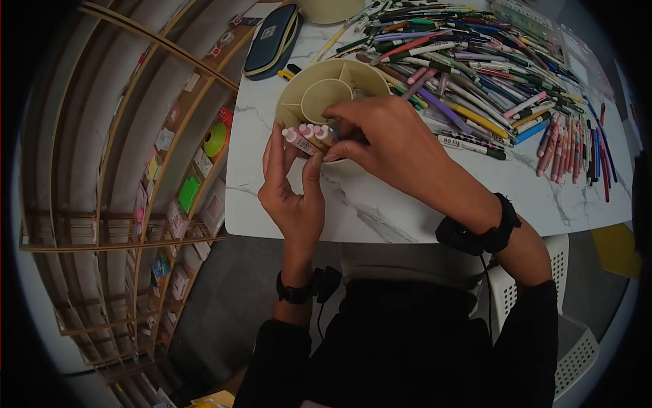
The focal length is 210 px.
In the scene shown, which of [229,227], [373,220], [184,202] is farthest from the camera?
[184,202]

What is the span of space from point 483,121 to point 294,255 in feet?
1.08

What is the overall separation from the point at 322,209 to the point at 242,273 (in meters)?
1.35

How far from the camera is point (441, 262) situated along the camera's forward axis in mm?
415

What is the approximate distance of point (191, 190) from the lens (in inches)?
36.69

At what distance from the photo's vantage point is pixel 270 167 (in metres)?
0.20

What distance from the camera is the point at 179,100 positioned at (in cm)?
64.5

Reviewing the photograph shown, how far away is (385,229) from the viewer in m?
0.30

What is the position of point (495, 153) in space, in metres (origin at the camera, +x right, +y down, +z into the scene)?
(0.248, -0.075, 0.234)

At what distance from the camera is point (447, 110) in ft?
0.82

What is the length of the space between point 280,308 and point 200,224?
1.32m

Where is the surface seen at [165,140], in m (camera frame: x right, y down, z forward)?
(-0.649, -0.249, 0.603)

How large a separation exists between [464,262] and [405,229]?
0.817 feet

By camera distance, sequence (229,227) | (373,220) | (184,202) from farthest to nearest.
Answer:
(184,202) → (229,227) → (373,220)

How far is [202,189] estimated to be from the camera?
90.5cm

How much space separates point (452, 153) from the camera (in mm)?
270

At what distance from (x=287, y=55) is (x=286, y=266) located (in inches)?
16.44

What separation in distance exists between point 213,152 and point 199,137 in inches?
6.56

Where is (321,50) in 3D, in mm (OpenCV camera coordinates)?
(-18, -307, 337)

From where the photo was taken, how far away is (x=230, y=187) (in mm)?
398

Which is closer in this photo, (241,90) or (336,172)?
(336,172)
